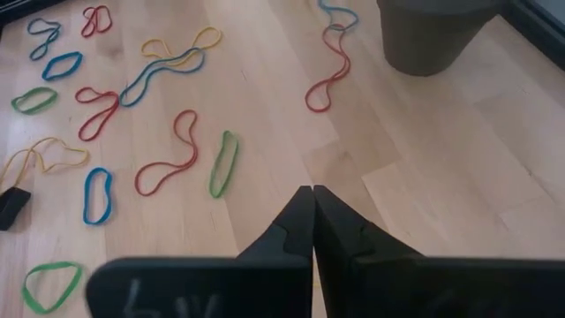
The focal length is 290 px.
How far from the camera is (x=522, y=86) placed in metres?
0.300

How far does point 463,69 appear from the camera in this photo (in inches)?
12.69

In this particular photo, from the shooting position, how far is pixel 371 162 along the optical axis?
0.296m

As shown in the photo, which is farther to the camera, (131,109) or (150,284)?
(131,109)

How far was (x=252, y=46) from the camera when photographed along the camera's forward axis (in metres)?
0.398

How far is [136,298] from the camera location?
1.34 inches

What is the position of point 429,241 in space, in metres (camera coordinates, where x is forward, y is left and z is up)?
(0.255, -0.133, -0.075)

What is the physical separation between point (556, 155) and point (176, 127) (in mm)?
403

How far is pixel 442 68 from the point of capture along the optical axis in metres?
0.320

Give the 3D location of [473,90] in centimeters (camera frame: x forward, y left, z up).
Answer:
(30.9, -21.0, 7.3)

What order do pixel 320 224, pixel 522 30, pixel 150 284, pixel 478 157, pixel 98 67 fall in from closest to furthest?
pixel 150 284
pixel 320 224
pixel 478 157
pixel 522 30
pixel 98 67

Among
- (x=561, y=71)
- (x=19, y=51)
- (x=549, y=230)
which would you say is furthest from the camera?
(x=19, y=51)

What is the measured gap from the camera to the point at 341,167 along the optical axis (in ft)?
0.983

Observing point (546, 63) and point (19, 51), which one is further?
point (19, 51)

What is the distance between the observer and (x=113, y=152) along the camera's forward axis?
1.190ft

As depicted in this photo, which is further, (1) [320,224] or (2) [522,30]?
(2) [522,30]

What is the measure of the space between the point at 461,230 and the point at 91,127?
45.3 centimetres

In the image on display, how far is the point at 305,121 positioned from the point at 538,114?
9.23 inches

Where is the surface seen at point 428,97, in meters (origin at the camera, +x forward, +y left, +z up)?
(0.315, -0.164, 0.066)

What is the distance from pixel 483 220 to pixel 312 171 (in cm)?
16.1

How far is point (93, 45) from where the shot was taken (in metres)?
0.465

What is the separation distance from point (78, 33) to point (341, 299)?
605 mm

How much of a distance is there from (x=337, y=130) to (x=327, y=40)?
138 millimetres
